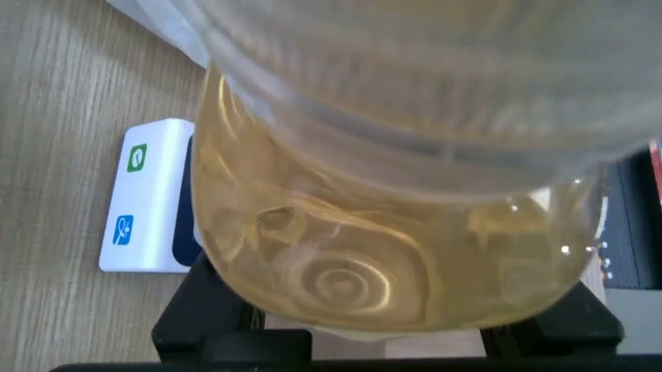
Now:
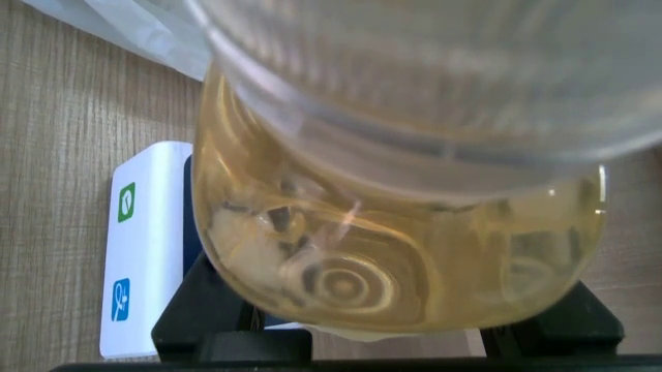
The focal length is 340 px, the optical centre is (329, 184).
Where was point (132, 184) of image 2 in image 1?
[144, 145]
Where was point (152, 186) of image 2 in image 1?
[161, 152]
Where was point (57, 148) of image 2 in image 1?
[85, 104]
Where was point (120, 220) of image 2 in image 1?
[129, 170]
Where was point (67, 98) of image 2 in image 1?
[98, 64]
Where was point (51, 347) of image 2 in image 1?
[63, 255]
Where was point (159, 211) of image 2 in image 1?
[165, 171]
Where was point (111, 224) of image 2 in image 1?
[119, 172]
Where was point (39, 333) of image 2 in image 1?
[57, 243]
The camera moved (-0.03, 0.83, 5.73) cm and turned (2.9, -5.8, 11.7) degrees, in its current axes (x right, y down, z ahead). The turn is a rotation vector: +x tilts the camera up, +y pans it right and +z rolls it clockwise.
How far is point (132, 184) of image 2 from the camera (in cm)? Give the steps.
In image 1: (144, 145)
Lens distortion: small
Without the rotation = (144, 145) rotated by (-2.9, 5.8, -11.7) degrees = (184, 197)
Shift in x = 184 - 132 = 52 px
Pixels from centre = 184 - 329 = -145 px
Depth = (focal length * move right - pixels from centre * move ahead) / shift = (340 * (-0.03) - (-145) * 5.73) / 52 = (-10.2 - (-830.85)) / 52 = 820.65 / 52 = 15.8 cm
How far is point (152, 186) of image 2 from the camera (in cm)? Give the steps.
In image 1: (161, 152)
Lens distortion: small
Without the rotation = (161, 152) rotated by (-2.9, 5.8, -11.7) degrees = (201, 200)
Shift in x = 201 - 152 = 49 px
Pixels from centre = 201 - 329 = -128 px
Depth = (focal length * move right - pixels from centre * move ahead) / shift = (340 * (-0.03) - (-128) * 5.73) / 49 = (-10.2 - (-733.44)) / 49 = 723.24 / 49 = 14.8 cm
